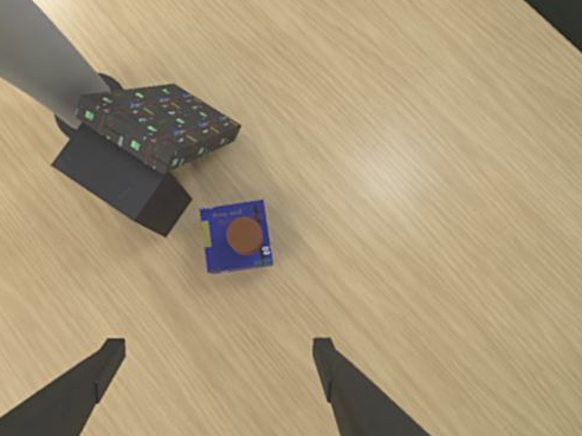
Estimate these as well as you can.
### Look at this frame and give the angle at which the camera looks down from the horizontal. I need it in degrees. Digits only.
80

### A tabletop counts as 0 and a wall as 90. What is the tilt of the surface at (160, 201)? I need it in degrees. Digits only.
90

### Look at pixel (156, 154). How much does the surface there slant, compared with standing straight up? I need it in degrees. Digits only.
55

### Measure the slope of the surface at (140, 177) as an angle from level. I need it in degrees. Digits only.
0

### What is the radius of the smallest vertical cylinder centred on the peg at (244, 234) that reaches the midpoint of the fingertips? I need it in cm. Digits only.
8

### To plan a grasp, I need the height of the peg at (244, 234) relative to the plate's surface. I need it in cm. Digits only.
4

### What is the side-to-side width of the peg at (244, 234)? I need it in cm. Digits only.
3

